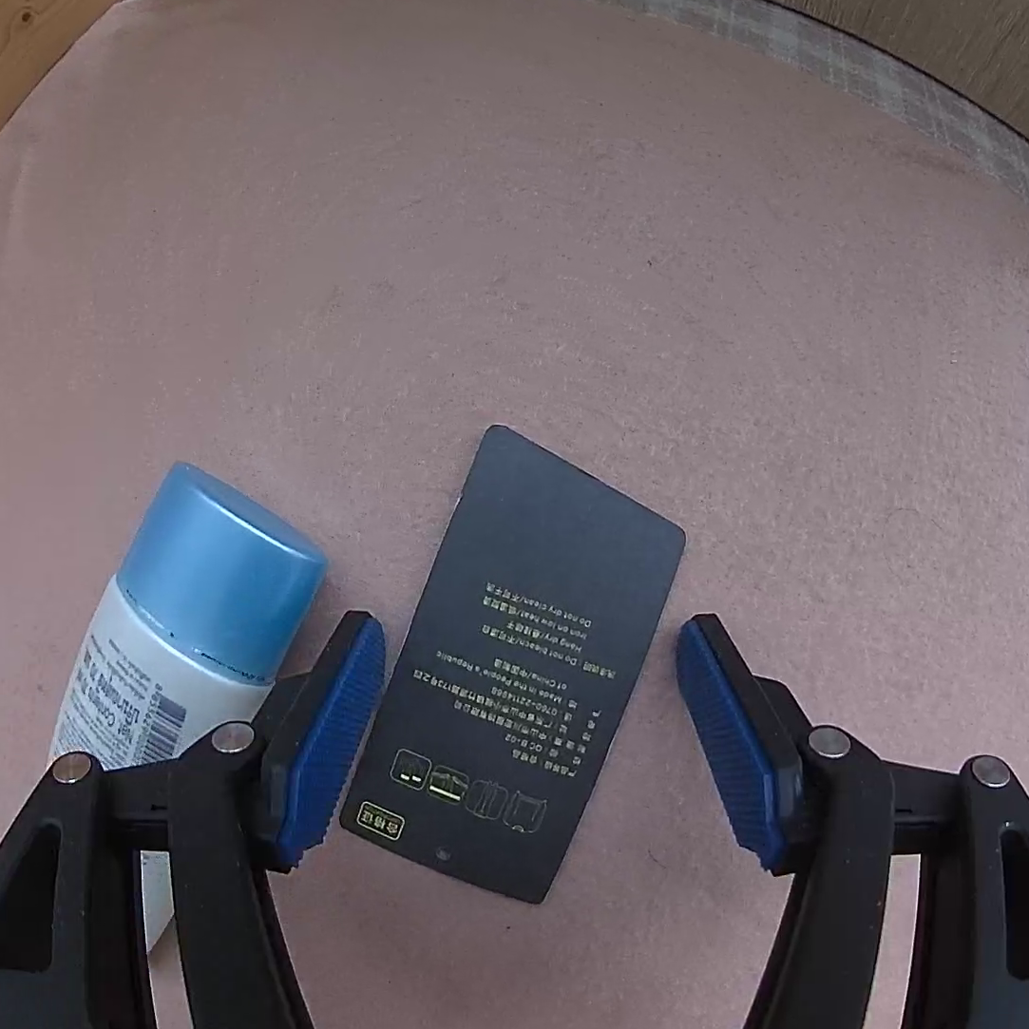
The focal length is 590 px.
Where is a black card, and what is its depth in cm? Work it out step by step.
Position in the image: (552, 574)
Edges: (412, 626), (624, 708)
Span in the image = sqrt((624 - 412)^2 + (708 - 626)^2) = 227 px
True span: about 4.8 cm
Depth = focal length * true span / span in the image = 590 * 4.8 / 227 = 12.5 cm
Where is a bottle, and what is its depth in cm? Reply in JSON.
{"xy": [199, 617], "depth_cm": 9.2}
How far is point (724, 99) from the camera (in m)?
0.15
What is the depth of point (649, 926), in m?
0.10
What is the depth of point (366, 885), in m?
0.11
